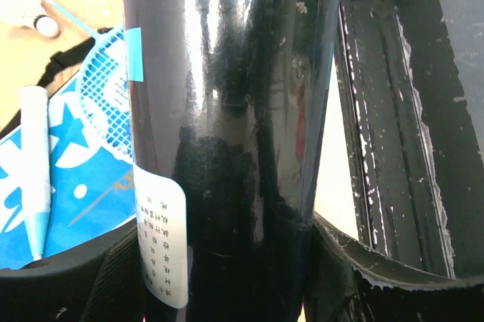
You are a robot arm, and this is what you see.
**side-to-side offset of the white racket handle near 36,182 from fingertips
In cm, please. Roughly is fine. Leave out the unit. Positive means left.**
23

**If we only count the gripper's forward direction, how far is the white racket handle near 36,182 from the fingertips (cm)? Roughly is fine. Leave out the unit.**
12

